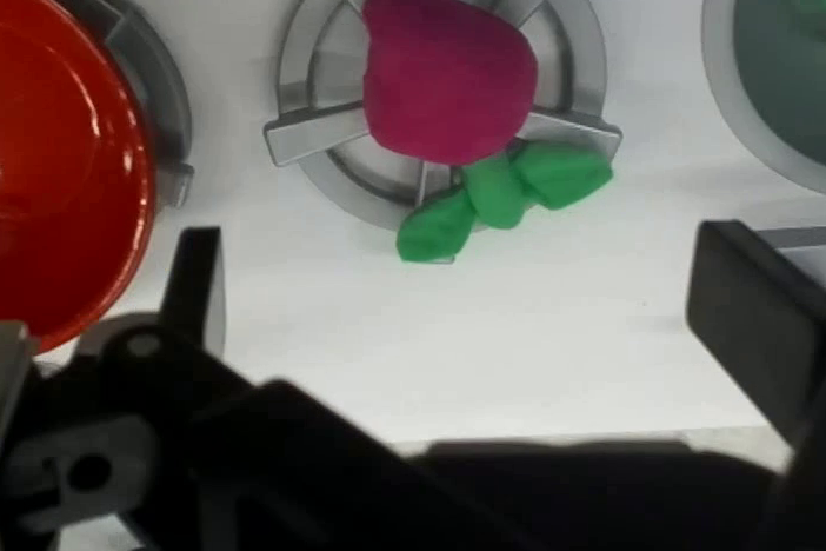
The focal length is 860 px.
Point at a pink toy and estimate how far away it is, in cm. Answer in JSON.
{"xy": [450, 78], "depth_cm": 30.3}
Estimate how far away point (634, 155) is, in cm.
36.1
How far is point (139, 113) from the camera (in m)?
0.315
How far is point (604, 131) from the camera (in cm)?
34.1
